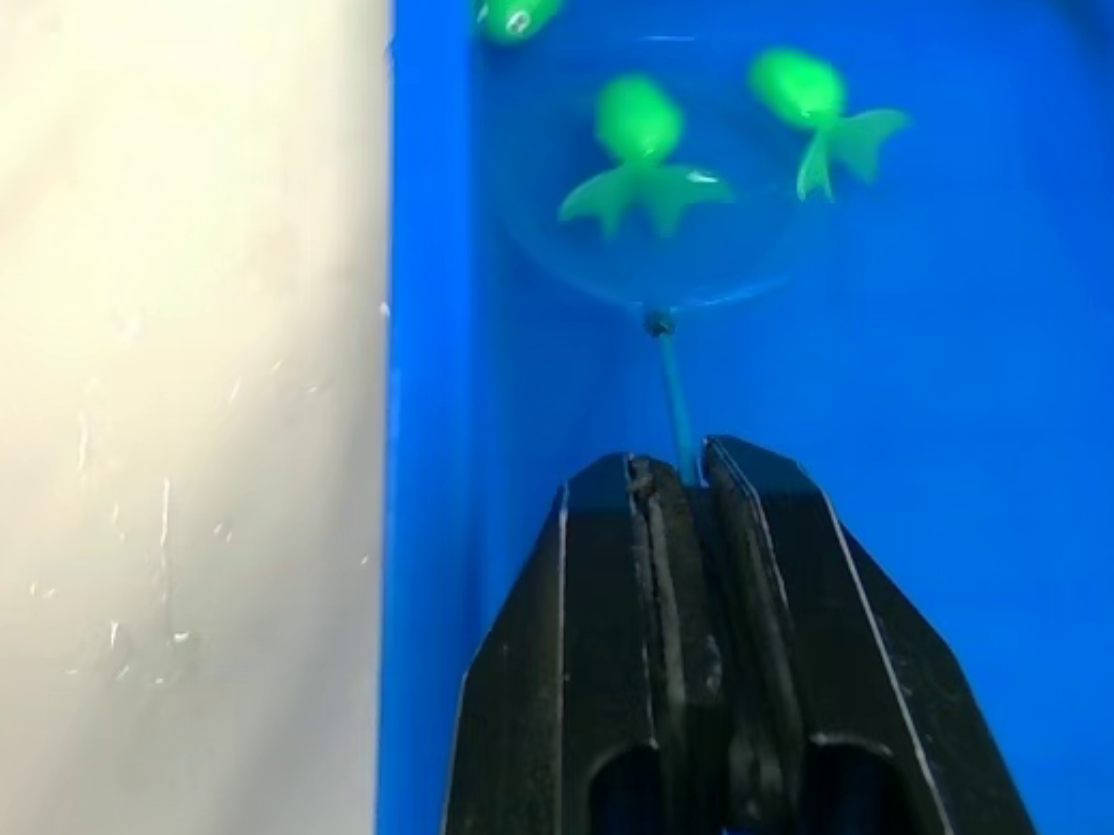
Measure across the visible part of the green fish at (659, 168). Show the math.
Actual size ≈ 2.9 cm
Opposite edges: (607, 150), (732, 194)
Size in pixels = √((732 − 607)² + (194 − 150)²) = 133 px
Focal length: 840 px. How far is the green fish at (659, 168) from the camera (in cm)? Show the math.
Depth = focal length × actual size ÷ size in pixels = 840 × 2.9 ÷ 133 = 18.3 cm
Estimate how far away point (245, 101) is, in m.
0.191
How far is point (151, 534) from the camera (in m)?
0.157
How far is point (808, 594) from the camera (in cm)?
6.5
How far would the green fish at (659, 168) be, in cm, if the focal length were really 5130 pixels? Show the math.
Depth = focal length × actual size ÷ size in pixels = 5130 × 2.9 ÷ 133 = 111.9 cm
